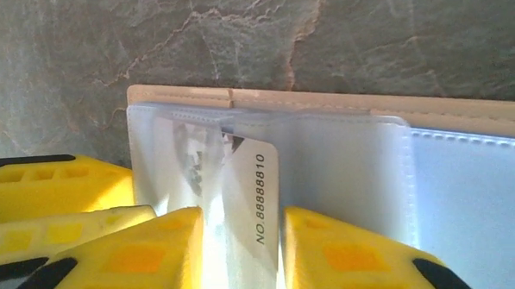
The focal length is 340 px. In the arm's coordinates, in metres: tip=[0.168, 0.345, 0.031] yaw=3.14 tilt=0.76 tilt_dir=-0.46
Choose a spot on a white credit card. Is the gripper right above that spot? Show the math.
White credit card: at (256, 194)
Where the gripper would land: (246, 221)
Offset right in the picture ≈ 0.003 m
Offset up in the picture ≈ 0.009 m
Picture right, in the arm's axes = (cos(yaw), sin(yaw)) = (cos(3.14), sin(3.14)) = (-1.000, 0.002)
Picture up, in the arm's axes = (-sin(yaw), cos(yaw)) = (-0.002, -1.000)
Move = offset right × picture right + offset up × picture up = 0.003 × (-1.000, 0.002) + 0.009 × (-0.002, -1.000) = (-0.003, -0.009) m
New position = tip + move = (0.168, 0.345) + (-0.003, -0.009) = (0.165, 0.336) m
Distance to move = √((-0.003)² + (-0.009)²) = 0.009 m
Lined up (within 0.02 m)? 0.009 < 0.02, so yes
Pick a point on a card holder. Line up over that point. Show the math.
Card holder: at (308, 102)
Where the gripper would land: (246, 221)
Offset right in the picture ≈ 0.010 m
Offset up in the picture ≈ 0.033 m
Picture right, in the arm's axes = (cos(yaw), sin(yaw)) = (cos(3.14), sin(3.14)) = (-1.000, 0.002)
Picture up, in the arm's axes = (-sin(yaw), cos(yaw)) = (-0.002, -1.000)
Move = offset right × picture right + offset up × picture up = 0.010 × (-1.000, 0.002) + 0.033 × (-0.002, -1.000) = (-0.010, -0.033) m
New position = tip + move = (0.168, 0.345) + (-0.010, -0.033) = (0.158, 0.312) m
Distance to move = √((-0.010)² + (-0.033)²) = 0.034 m
Lined up to begin with (within 0.02 m)? 0.034 ≥ 0.02, so no
